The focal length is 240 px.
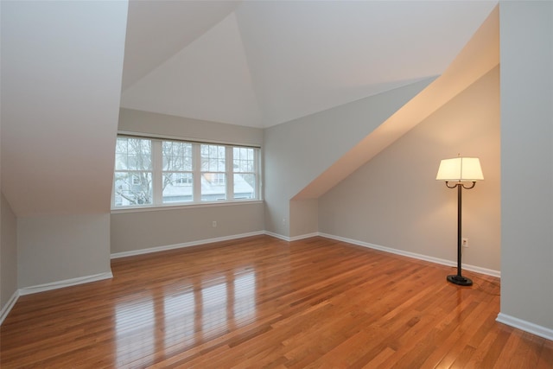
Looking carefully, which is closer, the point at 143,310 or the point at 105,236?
the point at 143,310

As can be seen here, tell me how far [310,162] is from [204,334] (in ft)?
10.3

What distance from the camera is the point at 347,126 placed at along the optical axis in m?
3.75

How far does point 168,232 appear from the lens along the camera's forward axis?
4.35m

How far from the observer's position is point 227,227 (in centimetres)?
502

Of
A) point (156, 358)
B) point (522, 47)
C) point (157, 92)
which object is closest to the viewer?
point (156, 358)

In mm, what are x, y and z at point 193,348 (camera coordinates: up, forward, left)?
(-1198, 1782, 608)

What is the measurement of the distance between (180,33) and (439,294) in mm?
4288

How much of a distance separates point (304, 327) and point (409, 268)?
2098mm

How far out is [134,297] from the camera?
2.60m

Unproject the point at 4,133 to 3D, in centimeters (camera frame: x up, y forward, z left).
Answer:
(40, 191, 213)

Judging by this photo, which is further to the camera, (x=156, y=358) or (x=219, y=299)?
(x=219, y=299)

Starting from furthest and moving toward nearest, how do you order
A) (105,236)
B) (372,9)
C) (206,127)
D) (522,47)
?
(206,127), (105,236), (372,9), (522,47)

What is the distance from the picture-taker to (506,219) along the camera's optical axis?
2096mm

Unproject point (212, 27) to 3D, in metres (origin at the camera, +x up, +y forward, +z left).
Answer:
(2.18, 3.39, 0.89)

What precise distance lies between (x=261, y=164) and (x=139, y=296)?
139 inches

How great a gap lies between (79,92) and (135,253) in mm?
2949

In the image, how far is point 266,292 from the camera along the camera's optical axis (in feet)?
8.80

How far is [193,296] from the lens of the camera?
2.60 metres

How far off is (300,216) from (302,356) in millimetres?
3433

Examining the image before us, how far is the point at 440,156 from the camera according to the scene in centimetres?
350

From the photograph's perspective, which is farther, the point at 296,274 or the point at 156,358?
the point at 296,274

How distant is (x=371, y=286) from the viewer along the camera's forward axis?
9.25ft
